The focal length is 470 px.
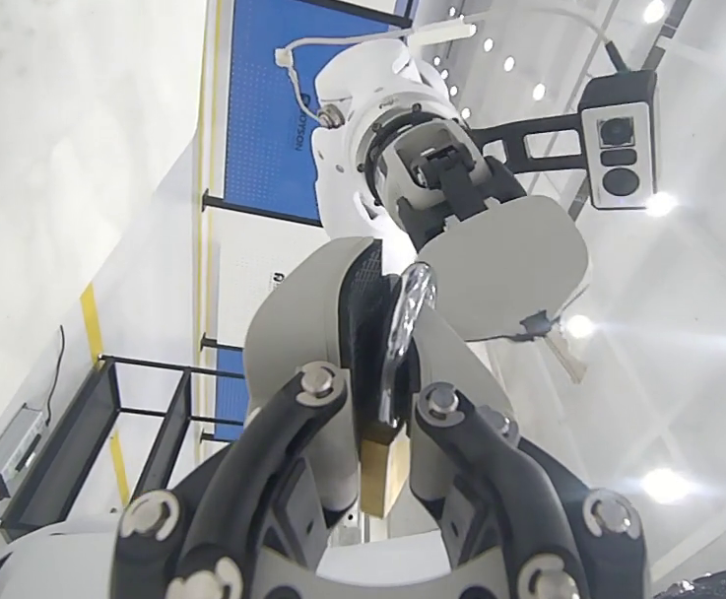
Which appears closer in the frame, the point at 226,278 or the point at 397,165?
the point at 397,165

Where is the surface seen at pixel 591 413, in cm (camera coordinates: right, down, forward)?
(305.9, 152.8, 614.4)

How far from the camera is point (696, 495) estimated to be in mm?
4909

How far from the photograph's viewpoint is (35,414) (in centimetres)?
166.3

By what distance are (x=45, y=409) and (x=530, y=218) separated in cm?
211.5

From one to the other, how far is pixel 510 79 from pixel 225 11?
530.8cm

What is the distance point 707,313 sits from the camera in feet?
15.82

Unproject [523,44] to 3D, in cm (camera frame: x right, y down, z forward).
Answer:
(236.2, -375.4, 662.8)

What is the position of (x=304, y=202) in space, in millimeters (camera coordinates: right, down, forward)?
(-445, -748, 3644)

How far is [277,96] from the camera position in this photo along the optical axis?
311.5 cm

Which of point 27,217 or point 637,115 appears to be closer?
point 637,115

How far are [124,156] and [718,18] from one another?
6.92 meters

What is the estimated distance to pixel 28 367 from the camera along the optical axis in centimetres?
36.0

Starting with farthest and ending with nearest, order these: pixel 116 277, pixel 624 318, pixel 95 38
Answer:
pixel 624 318
pixel 116 277
pixel 95 38

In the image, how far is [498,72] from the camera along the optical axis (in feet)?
23.26

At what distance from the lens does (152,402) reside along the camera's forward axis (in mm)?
3156

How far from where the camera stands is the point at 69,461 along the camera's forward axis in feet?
6.35

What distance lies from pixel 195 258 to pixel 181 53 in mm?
3349

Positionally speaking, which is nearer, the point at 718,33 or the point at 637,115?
the point at 637,115

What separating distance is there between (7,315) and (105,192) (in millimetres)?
155

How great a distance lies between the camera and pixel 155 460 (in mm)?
1915

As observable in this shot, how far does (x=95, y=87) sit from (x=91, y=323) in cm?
200.4

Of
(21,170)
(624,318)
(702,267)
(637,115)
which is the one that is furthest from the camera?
(624,318)
